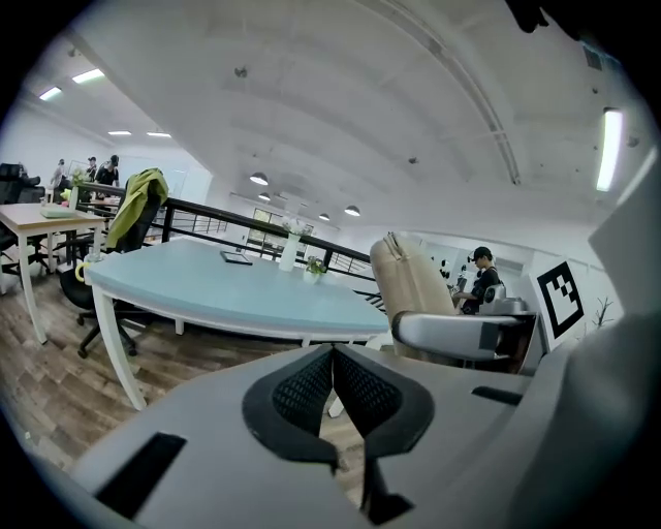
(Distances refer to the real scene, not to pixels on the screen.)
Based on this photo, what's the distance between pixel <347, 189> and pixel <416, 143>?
The direct distance between pixel <347, 189> and pixel <416, 143> works out to 2.89 meters.
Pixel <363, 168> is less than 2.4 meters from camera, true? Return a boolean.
False
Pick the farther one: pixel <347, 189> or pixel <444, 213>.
Comparing pixel <347, 189> with pixel <444, 213>, the object at greater depth is pixel <347, 189>.
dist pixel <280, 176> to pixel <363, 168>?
distance from pixel <280, 176> to pixel <363, 168> is roughly 2.84 meters
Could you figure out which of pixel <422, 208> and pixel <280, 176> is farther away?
From the camera's viewpoint, the farther of pixel <422, 208> and pixel <280, 176> is pixel <280, 176>.
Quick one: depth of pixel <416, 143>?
The depth of pixel <416, 143> is 2.49 meters.
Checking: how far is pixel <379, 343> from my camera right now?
Pixel <379, 343> sits 0.70 meters from the camera.
